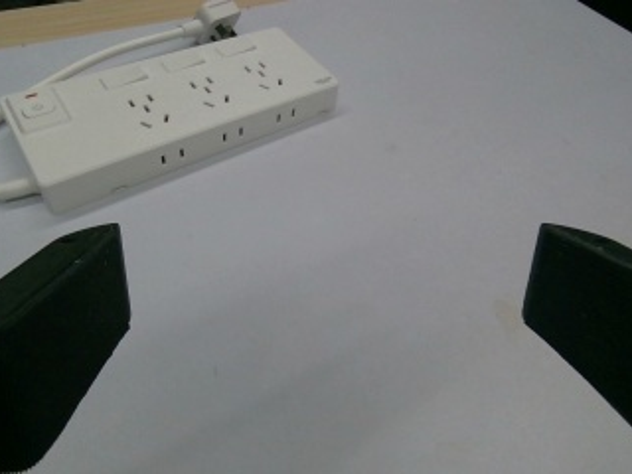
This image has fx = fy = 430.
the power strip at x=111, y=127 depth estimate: 0.260m.
